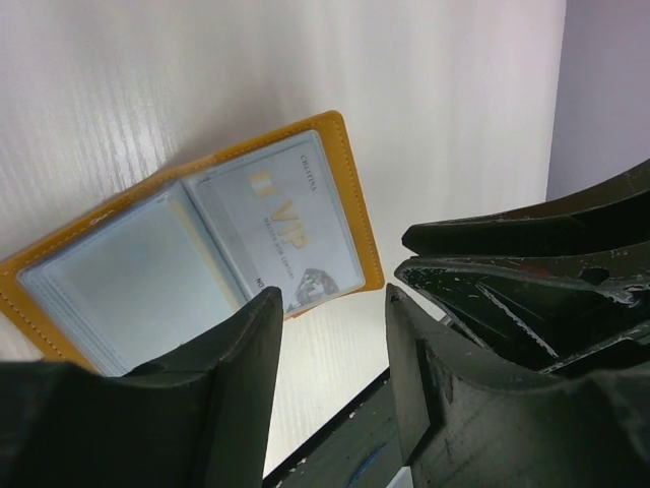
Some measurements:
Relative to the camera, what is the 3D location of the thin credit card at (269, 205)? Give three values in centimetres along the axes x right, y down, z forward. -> (-2.8, -1.8, 18.7)
